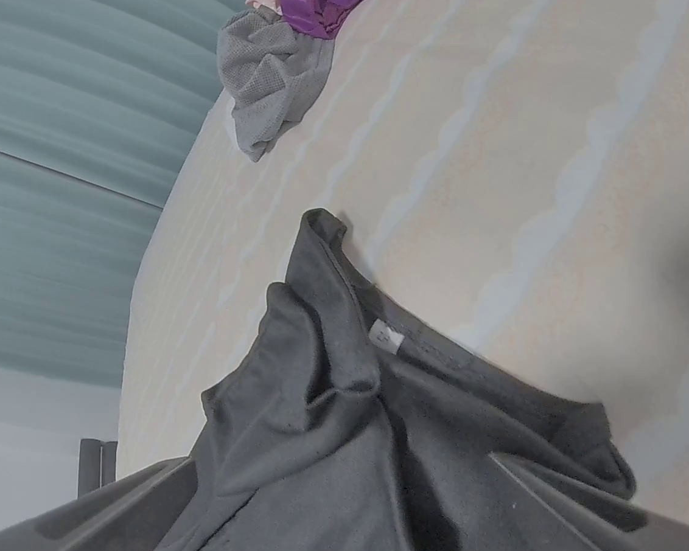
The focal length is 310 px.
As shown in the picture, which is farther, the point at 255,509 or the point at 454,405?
the point at 255,509

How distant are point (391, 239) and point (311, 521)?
0.154 m

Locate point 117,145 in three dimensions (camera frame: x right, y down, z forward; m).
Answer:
(-1.036, -0.625, 1.209)

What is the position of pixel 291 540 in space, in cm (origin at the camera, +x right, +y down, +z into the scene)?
(-2.8, 14.2, 13.3)

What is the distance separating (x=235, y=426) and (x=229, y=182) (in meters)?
0.359

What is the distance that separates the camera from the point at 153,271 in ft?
2.763

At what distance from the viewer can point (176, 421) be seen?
356mm

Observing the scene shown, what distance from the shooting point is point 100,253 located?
4.721ft

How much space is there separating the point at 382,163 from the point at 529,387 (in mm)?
155

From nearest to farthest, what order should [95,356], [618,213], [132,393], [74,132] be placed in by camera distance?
[618,213], [132,393], [74,132], [95,356]

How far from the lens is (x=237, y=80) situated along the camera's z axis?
0.326 m

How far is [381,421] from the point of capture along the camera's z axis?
0.128 m

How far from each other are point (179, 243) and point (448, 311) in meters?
0.643

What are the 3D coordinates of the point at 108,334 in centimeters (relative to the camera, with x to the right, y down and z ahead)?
(-154.2, 35.6, 172.8)

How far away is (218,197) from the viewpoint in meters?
0.477

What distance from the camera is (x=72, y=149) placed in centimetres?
111.0

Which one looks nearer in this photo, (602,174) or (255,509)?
(602,174)

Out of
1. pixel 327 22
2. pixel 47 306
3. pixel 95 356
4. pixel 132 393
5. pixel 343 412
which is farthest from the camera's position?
pixel 95 356

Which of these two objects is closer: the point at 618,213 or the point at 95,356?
the point at 618,213

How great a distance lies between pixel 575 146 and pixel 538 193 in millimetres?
26

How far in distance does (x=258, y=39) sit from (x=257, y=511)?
44.9cm

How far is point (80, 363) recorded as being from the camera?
1.732m

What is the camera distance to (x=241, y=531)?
0.560 ft
